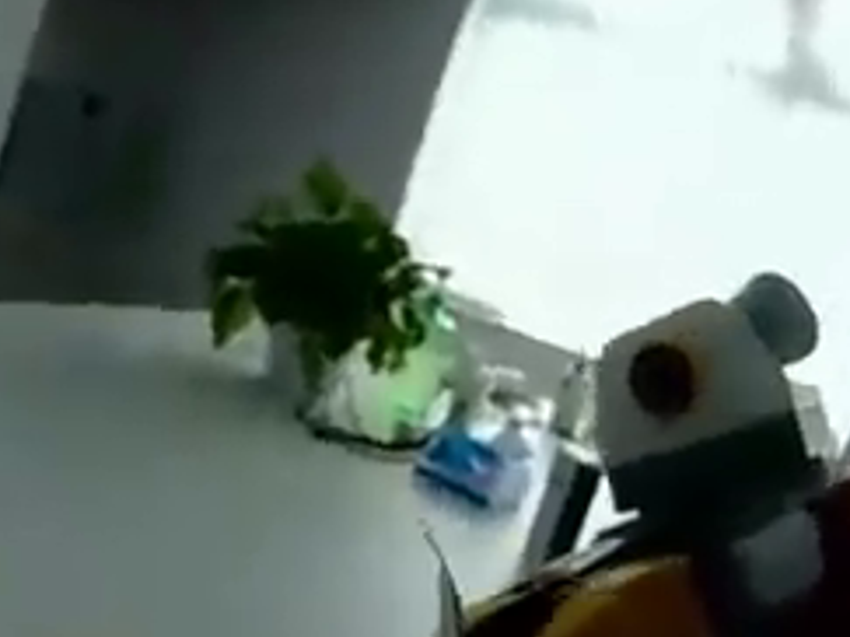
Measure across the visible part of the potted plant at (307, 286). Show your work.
Physical span ~ 37.4 cm
Opposite edges: (243, 222), (393, 373)
Apparent span = sqrt((393 - 243)**2 + (373 - 222)**2) = 213 px
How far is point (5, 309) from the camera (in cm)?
115.9
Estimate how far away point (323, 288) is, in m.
1.146
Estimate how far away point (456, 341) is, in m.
1.327
